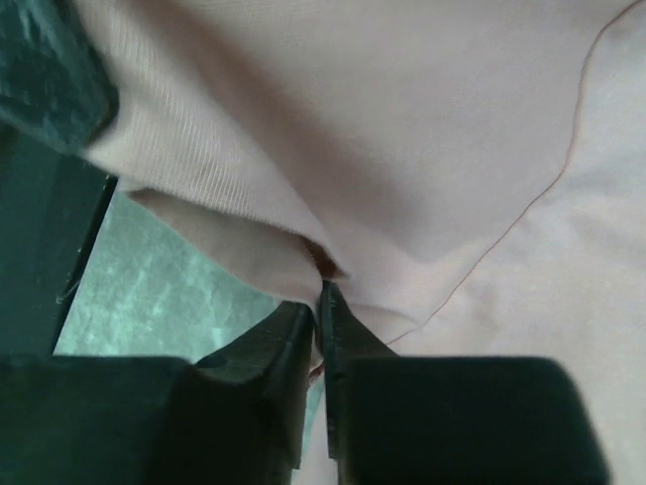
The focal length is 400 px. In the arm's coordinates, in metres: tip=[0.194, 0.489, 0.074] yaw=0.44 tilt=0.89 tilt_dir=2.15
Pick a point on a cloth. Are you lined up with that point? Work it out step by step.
Cloth: at (499, 255)
Where the gripper would land, going straight down: (340, 276)
Offset right in the image ≈ 0.077 m
Offset up in the image ≈ 0.011 m
Image right, in the arm's axes = (cos(yaw), sin(yaw)) = (cos(0.44), sin(0.44)) = (0.905, 0.426)
Image up, in the arm's axes = (-sin(yaw), cos(yaw)) = (-0.426, 0.905)
Move = offset right · image right + offset up · image up = 0.077 · (0.905, 0.426) + 0.011 · (-0.426, 0.905) = (0.065, 0.043) m
Goal = tip + move = (0.194, 0.489) + (0.065, 0.043) = (0.259, 0.532) m
Length of the move = √(0.065² + 0.043²) = 0.078 m
Lined up (within 0.02 m)? 0.078 ≥ 0.02, so no
